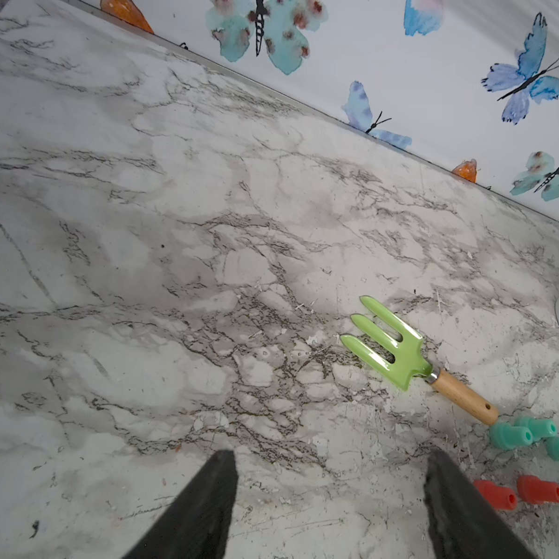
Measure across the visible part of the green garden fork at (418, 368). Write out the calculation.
Real size ≈ 19.0 cm
Opposite edges: (351, 315), (489, 425)
Size in pixels = √((489 - 351)² + (425 - 315)²) = 176 px
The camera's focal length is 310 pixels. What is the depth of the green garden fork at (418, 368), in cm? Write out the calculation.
Distance = focal length · real size / size in pixels = 310 · 19.0 / 176 = 33.5 cm
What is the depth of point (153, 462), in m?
0.229
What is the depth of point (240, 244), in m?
0.321
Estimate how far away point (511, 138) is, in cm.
51.3
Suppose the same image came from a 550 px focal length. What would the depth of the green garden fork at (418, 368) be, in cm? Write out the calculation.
Distance = focal length · real size / size in pixels = 550 · 19.0 / 176 = 59.4 cm
